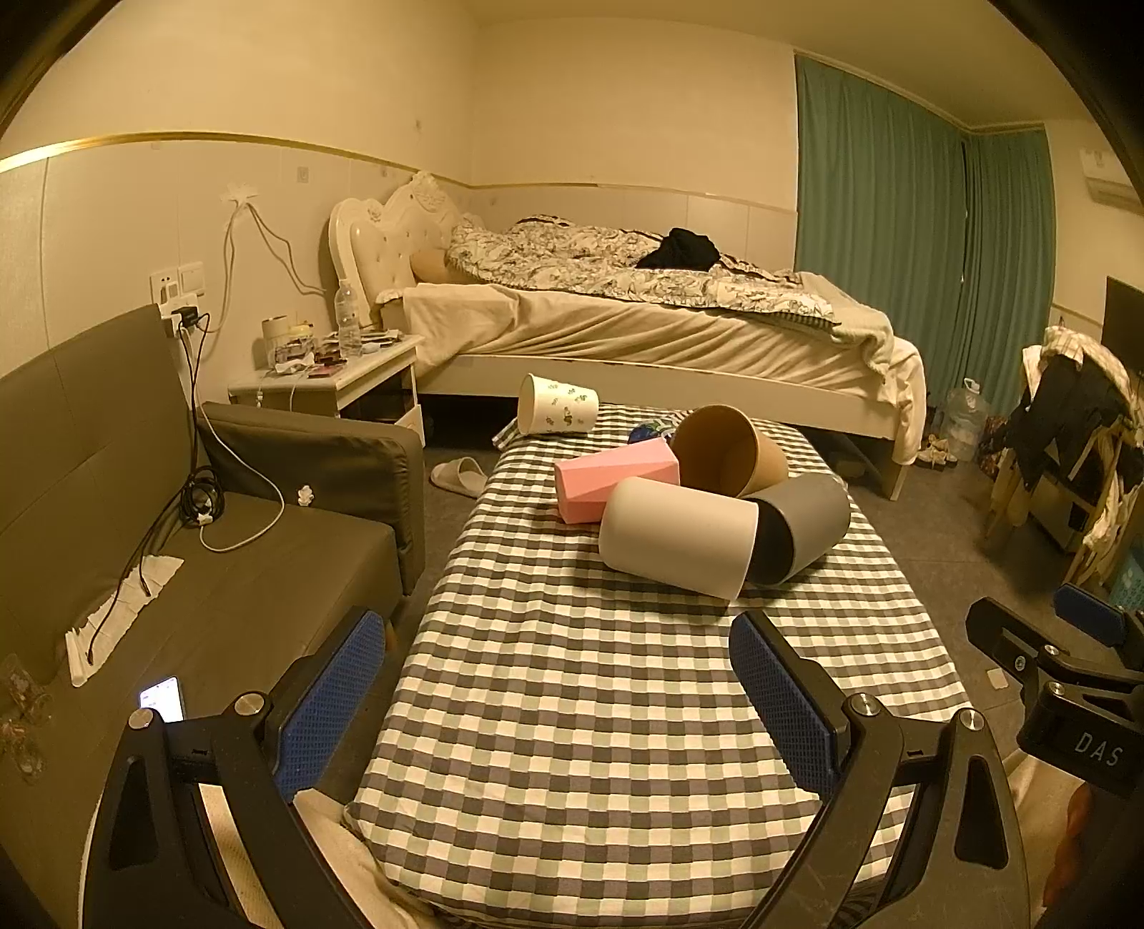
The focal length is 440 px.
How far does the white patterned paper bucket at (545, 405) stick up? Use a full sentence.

As it sits, the white patterned paper bucket at (545, 405) is 6.8 centimeters tall.

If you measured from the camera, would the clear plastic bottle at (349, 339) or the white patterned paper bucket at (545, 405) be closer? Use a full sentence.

Between the clear plastic bottle at (349, 339) and the white patterned paper bucket at (545, 405), the one closer to the camera is the white patterned paper bucket.

